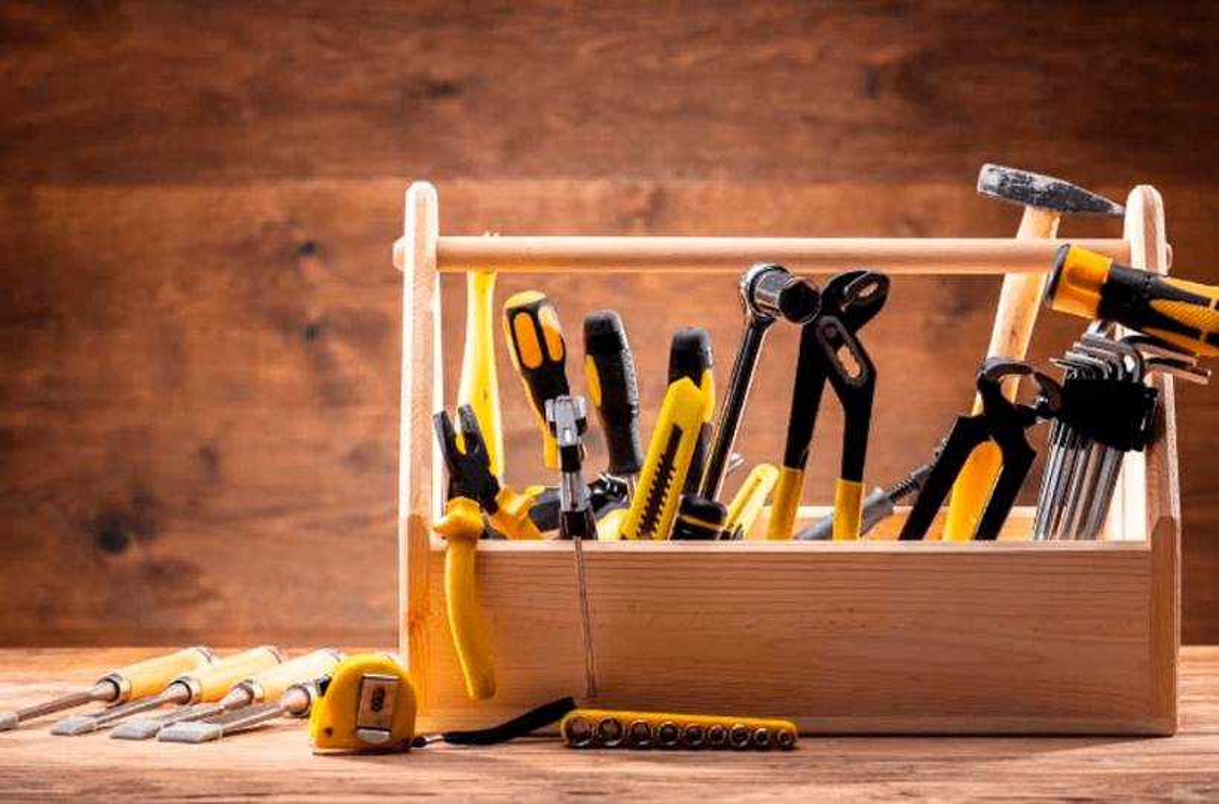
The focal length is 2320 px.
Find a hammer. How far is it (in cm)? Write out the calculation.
Pixel: (1016, 314)
Opposite edges: (959, 540), (1048, 177)
Size in pixels = √((1048 − 959)² + (540 − 177)²) = 374 px
Real size ≈ 23.1 cm
Distance from the camera = focal length × real size ÷ size in pixels = 2320 × 23.1 ÷ 374 = 143.3 cm
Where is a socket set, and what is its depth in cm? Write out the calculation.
Pixel: (675, 730)
Opposite edges: (559, 727), (794, 736)
Size in pixels = √((794 − 559)² + (736 − 727)²) = 235 px
Real size ≈ 12.5 cm
Distance from the camera = focal length × real size ÷ size in pixels = 2320 × 12.5 ÷ 235 = 123.4 cm
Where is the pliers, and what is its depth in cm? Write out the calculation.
Pixel: (466, 541)
Opposite edges: (466, 404), (474, 699)
Size in pixels = √((474 − 466)² + (699 − 404)²) = 295 px
Real size ≈ 16.1 cm
Distance from the camera = focal length × real size ÷ size in pixels = 2320 × 16.1 ÷ 295 = 126.6 cm
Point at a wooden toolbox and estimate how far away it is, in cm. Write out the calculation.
Pixel: (800, 593)
Opposite edges: (402, 498), (1175, 611)
Size in pixels = √((1175 − 402)² + (611 − 498)²) = 781 px
Real size ≈ 43.3 cm
Distance from the camera = focal length × real size ÷ size in pixels = 2320 × 43.3 ÷ 781 = 128.6 cm
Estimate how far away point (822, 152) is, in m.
1.895
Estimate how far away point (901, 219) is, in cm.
189.7
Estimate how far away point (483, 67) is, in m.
1.894
